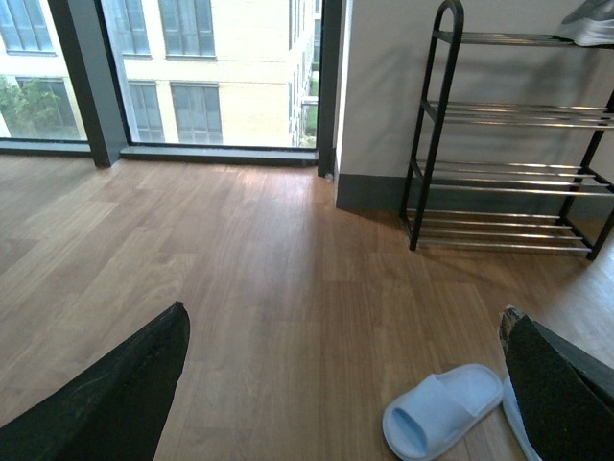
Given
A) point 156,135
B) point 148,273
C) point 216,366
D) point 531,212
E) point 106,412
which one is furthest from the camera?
point 156,135

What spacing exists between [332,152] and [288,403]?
0.902m

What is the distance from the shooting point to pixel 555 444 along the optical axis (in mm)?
78

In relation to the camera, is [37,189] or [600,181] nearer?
[600,181]

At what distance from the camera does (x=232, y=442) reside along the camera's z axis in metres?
0.576

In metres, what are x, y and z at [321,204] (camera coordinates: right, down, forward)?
(0.049, -0.100, 1.216)

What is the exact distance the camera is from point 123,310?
2.641 feet

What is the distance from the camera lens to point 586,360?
0.250ft

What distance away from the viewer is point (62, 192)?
1.291 meters

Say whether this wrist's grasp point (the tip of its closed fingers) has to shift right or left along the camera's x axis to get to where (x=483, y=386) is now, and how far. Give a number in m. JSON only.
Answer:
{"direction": "right", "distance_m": 0.278}

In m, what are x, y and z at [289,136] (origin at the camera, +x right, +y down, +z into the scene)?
(-0.069, -0.394, 1.532)

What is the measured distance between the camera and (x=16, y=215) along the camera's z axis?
115.7cm

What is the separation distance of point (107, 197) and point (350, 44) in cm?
89.6

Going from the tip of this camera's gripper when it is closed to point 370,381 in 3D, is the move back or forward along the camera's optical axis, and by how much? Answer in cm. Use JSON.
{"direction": "forward", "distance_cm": 56.6}

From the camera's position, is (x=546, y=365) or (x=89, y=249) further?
(x=89, y=249)

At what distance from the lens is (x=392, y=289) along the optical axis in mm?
871

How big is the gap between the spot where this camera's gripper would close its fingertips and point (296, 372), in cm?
62.2

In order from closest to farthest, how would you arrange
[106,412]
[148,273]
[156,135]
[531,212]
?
1. [106,412]
2. [148,273]
3. [531,212]
4. [156,135]

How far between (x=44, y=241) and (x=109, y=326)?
0.446m

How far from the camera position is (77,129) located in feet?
5.153

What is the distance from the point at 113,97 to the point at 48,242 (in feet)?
2.186

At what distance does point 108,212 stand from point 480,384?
1092mm

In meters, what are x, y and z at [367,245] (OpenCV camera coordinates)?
(0.163, 0.026, 1.021)

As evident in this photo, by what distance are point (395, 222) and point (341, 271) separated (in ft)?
0.955

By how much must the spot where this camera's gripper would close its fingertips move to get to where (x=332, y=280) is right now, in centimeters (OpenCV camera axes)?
(5.2, 8.4, 79.4)

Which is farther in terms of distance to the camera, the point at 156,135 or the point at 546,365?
the point at 156,135

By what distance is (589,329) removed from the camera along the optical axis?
0.775 metres
